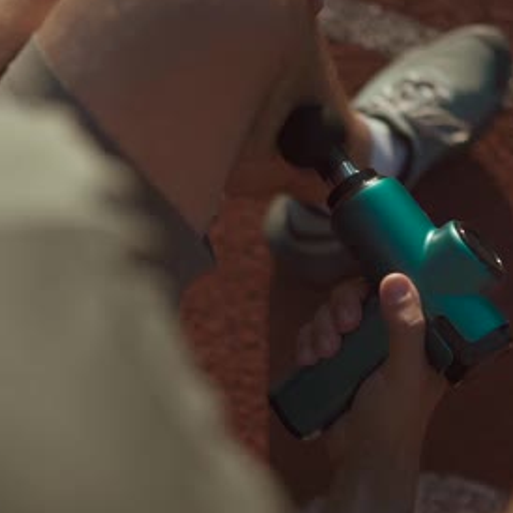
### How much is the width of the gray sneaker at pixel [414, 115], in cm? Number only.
8.9

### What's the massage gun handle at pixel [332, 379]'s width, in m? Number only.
0.036

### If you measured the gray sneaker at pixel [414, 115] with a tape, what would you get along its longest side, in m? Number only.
0.269

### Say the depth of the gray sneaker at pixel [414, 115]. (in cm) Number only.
133.6

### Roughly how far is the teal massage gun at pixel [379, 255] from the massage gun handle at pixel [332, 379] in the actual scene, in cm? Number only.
9.5

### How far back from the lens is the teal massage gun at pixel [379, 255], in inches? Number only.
43.9

